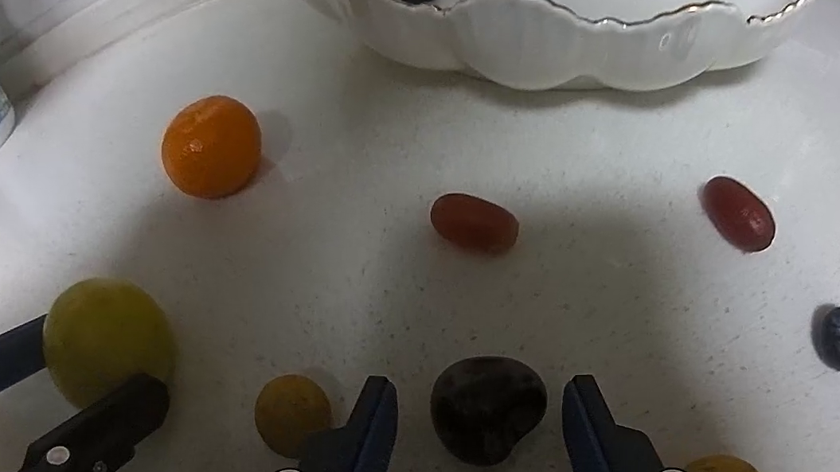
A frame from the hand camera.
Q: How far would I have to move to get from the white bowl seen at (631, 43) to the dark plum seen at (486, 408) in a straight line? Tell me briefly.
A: ~12.0 centimetres
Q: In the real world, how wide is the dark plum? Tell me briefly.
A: Best guess: 2.9 centimetres.
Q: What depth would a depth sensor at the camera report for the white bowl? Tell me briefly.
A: 14.4 centimetres from the camera.
